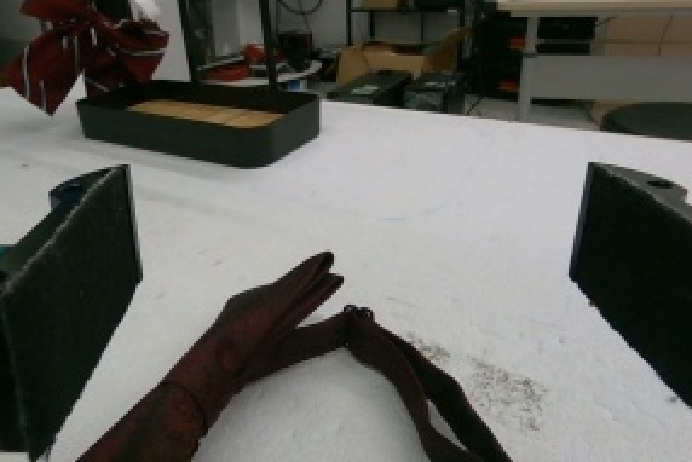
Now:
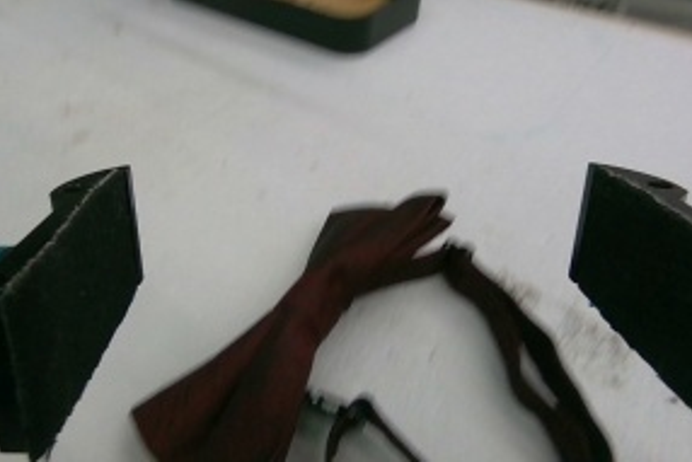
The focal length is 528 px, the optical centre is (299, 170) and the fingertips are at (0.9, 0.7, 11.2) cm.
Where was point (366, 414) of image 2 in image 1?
out of view
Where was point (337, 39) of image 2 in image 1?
[243, 153]
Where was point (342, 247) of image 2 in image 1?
[231, 320]
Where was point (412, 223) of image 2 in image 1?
[303, 282]
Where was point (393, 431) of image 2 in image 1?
out of view
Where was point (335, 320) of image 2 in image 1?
[225, 399]
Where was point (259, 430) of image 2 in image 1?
out of view
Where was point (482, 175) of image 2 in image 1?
[383, 252]
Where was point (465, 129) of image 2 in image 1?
[366, 215]
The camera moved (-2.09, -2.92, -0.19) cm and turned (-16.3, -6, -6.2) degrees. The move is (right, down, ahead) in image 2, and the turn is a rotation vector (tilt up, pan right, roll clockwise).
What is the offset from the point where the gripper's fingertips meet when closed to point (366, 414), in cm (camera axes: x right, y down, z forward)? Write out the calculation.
In image 1: out of view, so can't triangulate
Estimated depth ~ 14.9 cm
Right of the camera = (x - centre x) * depth / focal length = (366 - 299) * 14.9 / 528 = 1.9 cm
Down from the camera = (y - centre y) * depth / focal length = (414 - 170) * 14.9 / 528 = 6.9 cm
Offset = (right, down, depth) - fingertips = (1.9, 6.9, 14.9) - (0.9, 0.7, 11.2) = (1.0, 6.2, 3.7) cm
If I closed now, would that point be between the fingertips? no
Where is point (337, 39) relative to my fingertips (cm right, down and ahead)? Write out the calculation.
In image 1: (243, 153)
Lens distortion: small
With the camera's turn undone = (243, 153) rotated by (16.3, 6, 6.2) degrees = (308, -6)
Shift in y = -6 - 39 = -45 px
Pixels from centre = -6 - 170 = -176 px
Depth = (focal length * move down - pixels from centre * move ahead) / shift = (528 * (-2.92) - (-176) * (-0.19)) / (-45) = (-1541.76 - 33.44) / (-45) = -1575.2 / (-45) = 35.0 cm
Right of the camera = (x - centre x) * depth / focal length = (337 - 299) * 35.0 / 528 = 2.5 cm
Down from the camera = (y - centre y) * depth / focal length = (39 - 170) * 35.0 / 528 = -8.7 cm
Offset = (right, down, depth) - fingertips = (2.5, -8.7, 35.0) - (0.9, 0.7, 11.2) = (1.6, -9.4, 23.8) cm
If I closed now, would that point be between the fingertips? no
